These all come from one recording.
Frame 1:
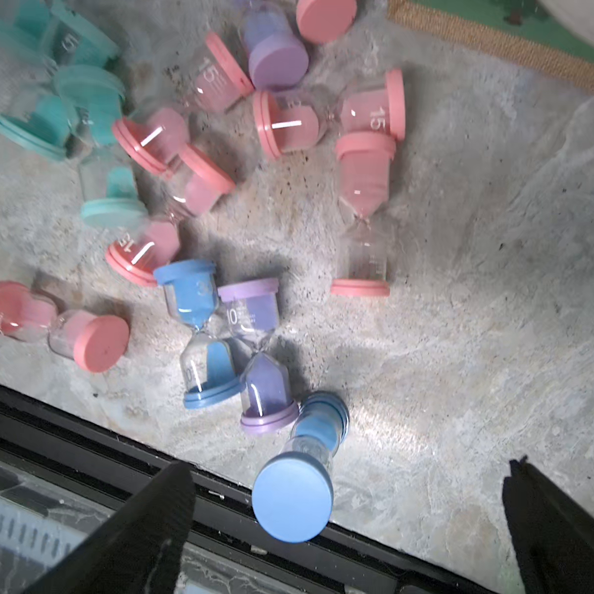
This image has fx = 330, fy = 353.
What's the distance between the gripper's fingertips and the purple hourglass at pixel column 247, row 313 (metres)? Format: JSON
{"answer_m": 0.175}
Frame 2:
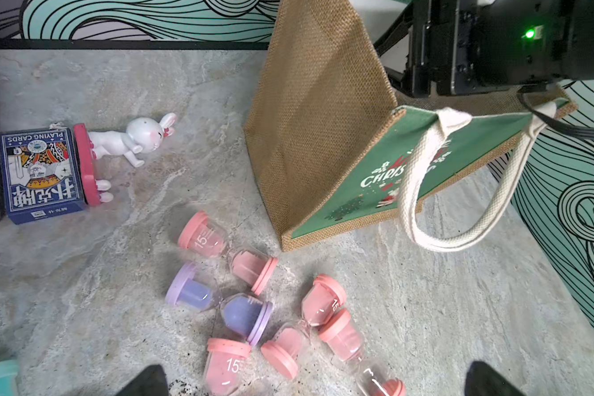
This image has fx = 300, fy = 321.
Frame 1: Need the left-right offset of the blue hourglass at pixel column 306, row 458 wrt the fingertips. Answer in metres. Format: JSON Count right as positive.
{"right_m": -0.023}
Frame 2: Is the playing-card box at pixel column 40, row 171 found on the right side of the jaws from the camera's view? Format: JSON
{"answer": false}
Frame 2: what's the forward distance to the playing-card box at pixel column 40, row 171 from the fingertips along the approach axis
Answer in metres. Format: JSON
{"answer_m": 0.220}
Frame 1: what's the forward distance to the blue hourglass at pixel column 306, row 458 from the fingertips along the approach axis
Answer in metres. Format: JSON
{"answer_m": 0.071}
